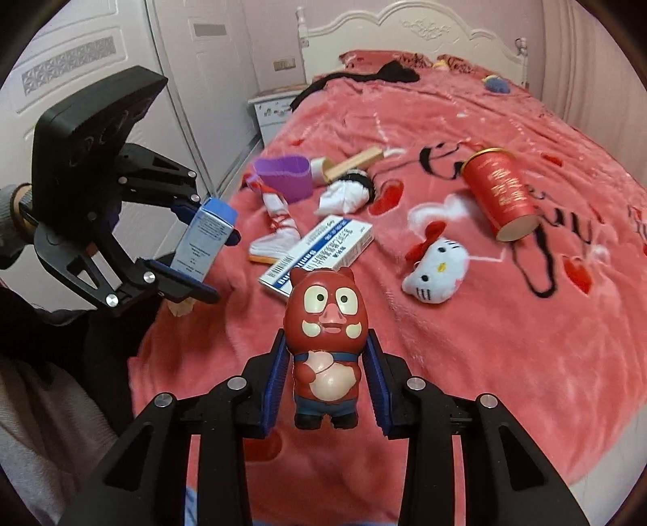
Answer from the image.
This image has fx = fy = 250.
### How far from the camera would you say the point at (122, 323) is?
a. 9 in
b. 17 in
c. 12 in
a. 9 in

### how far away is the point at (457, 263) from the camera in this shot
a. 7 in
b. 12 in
a. 7 in

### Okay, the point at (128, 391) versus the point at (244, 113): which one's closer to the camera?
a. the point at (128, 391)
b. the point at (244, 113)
a. the point at (128, 391)

